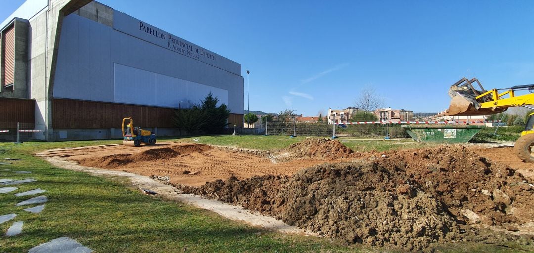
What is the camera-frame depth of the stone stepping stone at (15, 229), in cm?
348.0
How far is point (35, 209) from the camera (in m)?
4.283
